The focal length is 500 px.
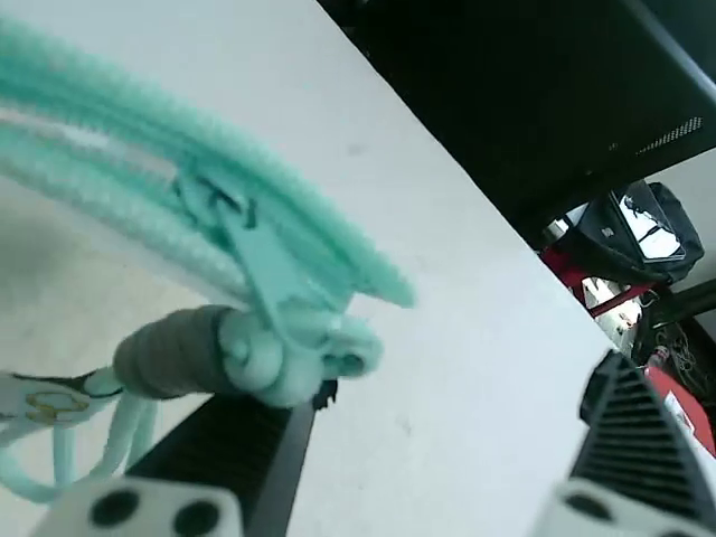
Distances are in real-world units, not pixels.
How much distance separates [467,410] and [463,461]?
0.038m

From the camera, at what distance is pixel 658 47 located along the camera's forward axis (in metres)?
0.519

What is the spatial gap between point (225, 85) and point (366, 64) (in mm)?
170

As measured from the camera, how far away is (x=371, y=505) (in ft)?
0.994

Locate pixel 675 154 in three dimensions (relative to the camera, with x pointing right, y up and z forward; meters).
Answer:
(0.350, 0.130, 0.578)

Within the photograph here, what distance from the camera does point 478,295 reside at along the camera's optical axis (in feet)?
1.449

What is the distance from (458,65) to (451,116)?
0.226ft

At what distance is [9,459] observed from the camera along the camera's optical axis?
0.720 feet

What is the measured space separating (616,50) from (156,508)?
0.616m

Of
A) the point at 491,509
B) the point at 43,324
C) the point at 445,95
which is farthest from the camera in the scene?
the point at 445,95

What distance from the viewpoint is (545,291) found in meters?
0.498

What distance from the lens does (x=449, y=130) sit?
0.717 meters

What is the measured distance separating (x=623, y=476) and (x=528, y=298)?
0.405 meters

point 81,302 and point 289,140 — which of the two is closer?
point 81,302

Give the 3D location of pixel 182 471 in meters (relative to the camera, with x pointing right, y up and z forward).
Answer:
(-0.030, -0.032, 0.081)

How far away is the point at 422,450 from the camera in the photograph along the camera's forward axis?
1.113 feet

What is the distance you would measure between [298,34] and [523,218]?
418 millimetres

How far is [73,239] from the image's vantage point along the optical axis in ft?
0.911

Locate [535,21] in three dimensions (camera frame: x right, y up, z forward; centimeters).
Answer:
(18.9, 28.1, 57.5)

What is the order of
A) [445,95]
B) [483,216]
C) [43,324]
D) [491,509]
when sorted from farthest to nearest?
[445,95]
[483,216]
[491,509]
[43,324]

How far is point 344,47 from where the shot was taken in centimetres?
49.7

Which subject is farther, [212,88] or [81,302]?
[212,88]

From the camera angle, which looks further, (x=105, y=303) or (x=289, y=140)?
(x=289, y=140)
